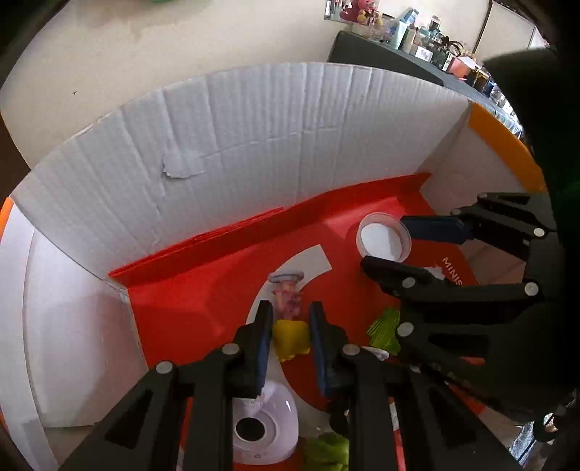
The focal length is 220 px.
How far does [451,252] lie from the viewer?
16.2 centimetres

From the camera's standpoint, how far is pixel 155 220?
9.6 centimetres

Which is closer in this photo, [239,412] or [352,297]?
[239,412]

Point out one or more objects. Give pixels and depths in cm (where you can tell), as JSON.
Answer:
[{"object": "container", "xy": [383, 241], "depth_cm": 16.0}, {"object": "white cardboard box", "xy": [253, 145], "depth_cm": 9.0}, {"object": "cluttered dark table", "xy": [398, 55]}]

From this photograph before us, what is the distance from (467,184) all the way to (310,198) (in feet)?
0.459

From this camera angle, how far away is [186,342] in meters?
0.118

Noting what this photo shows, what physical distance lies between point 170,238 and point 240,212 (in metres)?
0.043

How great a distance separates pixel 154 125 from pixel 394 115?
0.121 metres

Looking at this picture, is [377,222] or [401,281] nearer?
[401,281]

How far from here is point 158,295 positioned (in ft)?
0.419

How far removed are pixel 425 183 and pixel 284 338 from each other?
0.187 metres

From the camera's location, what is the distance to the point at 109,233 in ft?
0.273

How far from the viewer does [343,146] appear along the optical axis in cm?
11.1

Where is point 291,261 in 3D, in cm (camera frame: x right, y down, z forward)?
(0.1, 0.7, 14.8)

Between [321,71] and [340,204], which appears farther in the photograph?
[340,204]

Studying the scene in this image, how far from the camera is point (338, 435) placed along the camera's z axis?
0.285 feet

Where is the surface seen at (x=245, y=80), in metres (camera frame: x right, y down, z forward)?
(-0.016, -0.063, 0.063)

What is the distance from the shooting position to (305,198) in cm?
13.6
